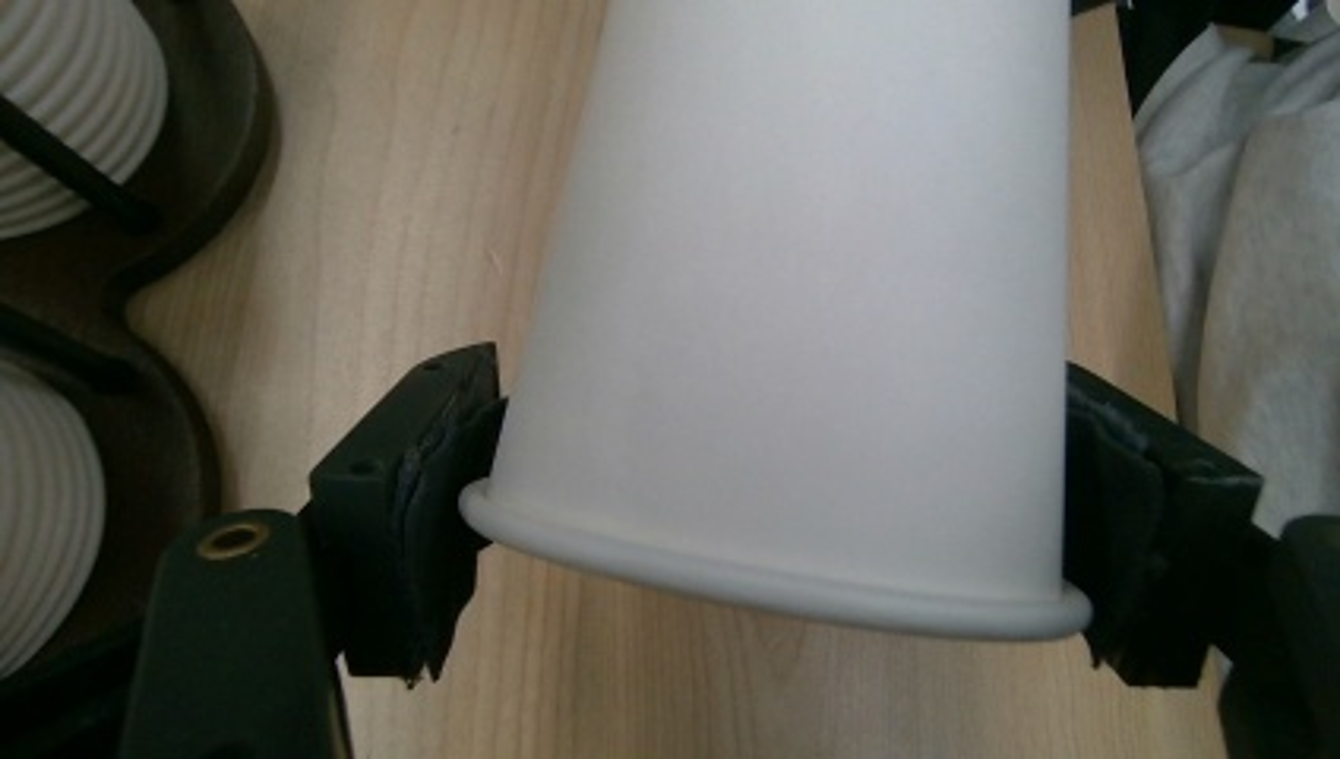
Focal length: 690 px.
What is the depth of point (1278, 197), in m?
0.194
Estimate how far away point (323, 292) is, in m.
0.173
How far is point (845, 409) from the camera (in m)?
0.063
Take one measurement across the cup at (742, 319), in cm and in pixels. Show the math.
True size ≈ 5.8 cm
Opposite edges: (535, 319), (1066, 319)
Apparent size = 1066 - 535 = 531 px
